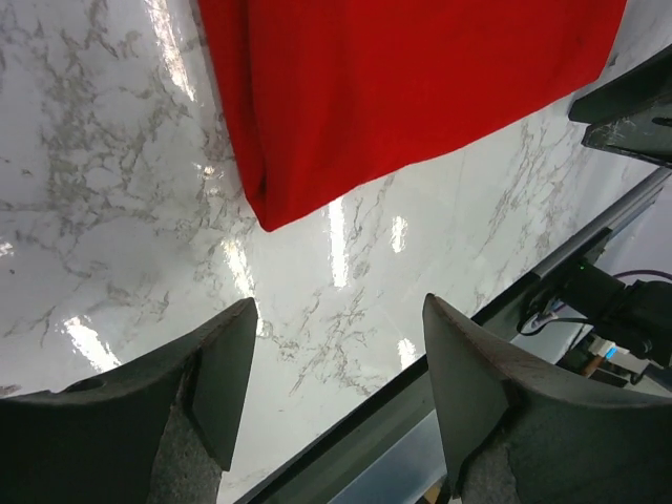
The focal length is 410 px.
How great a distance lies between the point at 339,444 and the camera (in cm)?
37.2

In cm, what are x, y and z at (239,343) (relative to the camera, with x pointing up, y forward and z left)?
(-2.7, 12.5, 3.1)

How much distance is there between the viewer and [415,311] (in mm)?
319

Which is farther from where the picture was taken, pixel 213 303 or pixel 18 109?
pixel 213 303

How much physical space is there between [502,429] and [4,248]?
0.135 m

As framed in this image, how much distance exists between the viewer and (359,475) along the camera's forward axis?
456 mm

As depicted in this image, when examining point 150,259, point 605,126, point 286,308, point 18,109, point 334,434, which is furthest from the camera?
point 334,434

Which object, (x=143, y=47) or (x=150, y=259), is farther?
(x=150, y=259)

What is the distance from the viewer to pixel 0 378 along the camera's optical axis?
135 millimetres

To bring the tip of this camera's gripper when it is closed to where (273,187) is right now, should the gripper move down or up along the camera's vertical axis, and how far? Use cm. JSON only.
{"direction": "up", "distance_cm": 4.2}

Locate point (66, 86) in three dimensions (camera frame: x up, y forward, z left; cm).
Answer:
(4.3, 10.4, 7.0)

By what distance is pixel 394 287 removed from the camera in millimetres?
275

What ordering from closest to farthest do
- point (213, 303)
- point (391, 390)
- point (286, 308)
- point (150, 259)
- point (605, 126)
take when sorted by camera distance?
point (150, 259)
point (213, 303)
point (286, 308)
point (605, 126)
point (391, 390)

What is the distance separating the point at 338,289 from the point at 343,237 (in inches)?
1.44

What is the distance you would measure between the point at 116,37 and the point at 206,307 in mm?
107

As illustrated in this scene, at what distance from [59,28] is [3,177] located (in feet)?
0.133

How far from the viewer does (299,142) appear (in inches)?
5.37

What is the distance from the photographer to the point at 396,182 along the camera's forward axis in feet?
0.700

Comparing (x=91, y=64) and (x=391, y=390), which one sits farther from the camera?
(x=391, y=390)

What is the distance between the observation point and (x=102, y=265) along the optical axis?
0.136 metres

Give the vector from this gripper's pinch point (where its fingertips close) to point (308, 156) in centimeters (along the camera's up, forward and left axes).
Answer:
(5.2, -0.8, 1.0)

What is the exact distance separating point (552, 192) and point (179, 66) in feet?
1.140

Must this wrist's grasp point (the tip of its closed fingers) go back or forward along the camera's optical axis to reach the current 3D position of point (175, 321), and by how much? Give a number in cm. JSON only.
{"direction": "forward", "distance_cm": 2.1}

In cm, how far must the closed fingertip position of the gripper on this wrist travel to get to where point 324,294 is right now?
8.0

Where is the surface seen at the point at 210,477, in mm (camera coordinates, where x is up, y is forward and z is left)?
(-54, 99, 32)

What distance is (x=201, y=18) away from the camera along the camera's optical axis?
115 millimetres

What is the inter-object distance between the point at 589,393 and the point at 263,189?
117 mm
